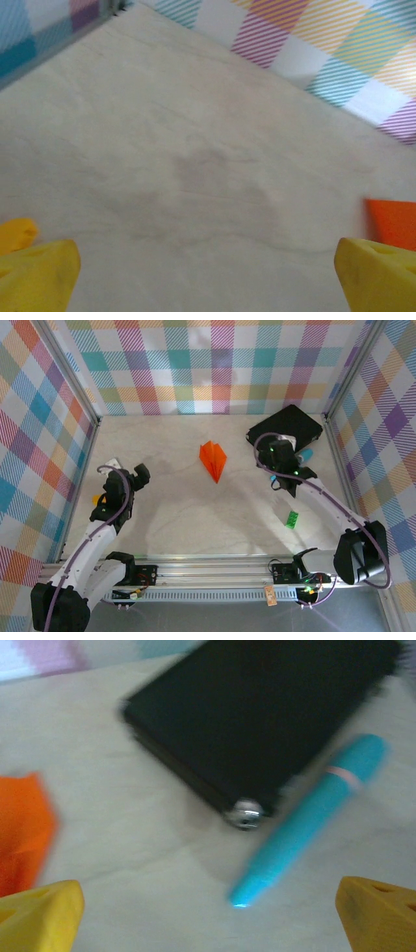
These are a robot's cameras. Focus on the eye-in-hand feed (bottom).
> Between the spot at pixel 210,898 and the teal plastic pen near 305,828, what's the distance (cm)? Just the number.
12
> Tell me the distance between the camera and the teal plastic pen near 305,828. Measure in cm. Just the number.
24
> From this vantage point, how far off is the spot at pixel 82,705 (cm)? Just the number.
38
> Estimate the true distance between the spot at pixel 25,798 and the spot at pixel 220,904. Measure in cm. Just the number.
27
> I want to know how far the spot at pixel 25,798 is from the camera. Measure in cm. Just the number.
31
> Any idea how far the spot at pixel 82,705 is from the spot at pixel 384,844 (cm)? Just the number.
43
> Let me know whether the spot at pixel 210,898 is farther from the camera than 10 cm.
Yep.
